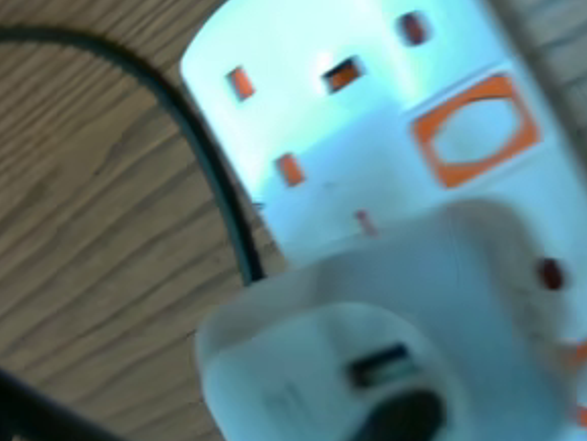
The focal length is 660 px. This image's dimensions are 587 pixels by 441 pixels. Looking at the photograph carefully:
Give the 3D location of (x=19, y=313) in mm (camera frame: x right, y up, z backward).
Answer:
(-101, -34, -247)

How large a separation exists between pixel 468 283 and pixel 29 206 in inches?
6.79

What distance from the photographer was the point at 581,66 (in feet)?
0.45

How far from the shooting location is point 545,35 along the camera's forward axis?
0.451ft

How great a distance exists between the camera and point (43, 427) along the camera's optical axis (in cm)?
6.7

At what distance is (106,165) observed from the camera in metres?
0.21

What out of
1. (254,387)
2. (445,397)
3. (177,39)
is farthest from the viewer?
(177,39)

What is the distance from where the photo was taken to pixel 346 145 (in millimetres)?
138

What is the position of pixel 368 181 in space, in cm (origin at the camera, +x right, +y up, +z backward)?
(1.6, 0.8, -13.7)

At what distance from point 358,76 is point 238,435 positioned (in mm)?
75

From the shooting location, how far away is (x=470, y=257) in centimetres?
10.6

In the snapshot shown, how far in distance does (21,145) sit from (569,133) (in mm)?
173

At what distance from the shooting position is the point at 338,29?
0.430 feet

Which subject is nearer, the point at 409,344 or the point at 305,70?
the point at 409,344

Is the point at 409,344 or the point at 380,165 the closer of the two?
the point at 409,344

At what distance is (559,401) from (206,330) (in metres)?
0.07

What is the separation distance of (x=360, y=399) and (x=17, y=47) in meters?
0.17

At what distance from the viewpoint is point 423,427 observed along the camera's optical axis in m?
0.10

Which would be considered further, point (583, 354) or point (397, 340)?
point (583, 354)

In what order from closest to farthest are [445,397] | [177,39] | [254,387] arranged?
[445,397] → [254,387] → [177,39]

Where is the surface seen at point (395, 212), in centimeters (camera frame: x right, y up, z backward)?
(2.1, 0.2, -13.7)

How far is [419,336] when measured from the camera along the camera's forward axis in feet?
0.34

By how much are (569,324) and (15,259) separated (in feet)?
0.62
